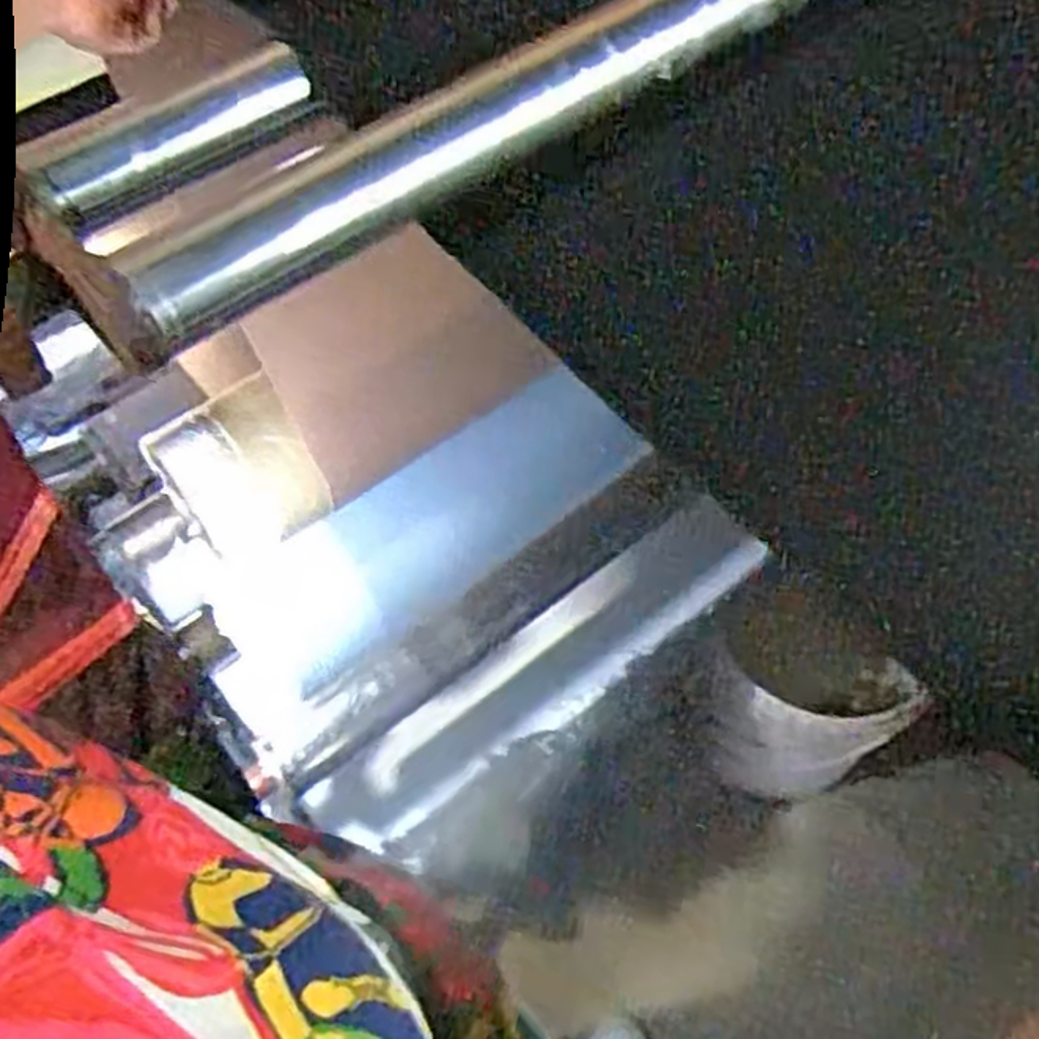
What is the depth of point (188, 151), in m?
0.504
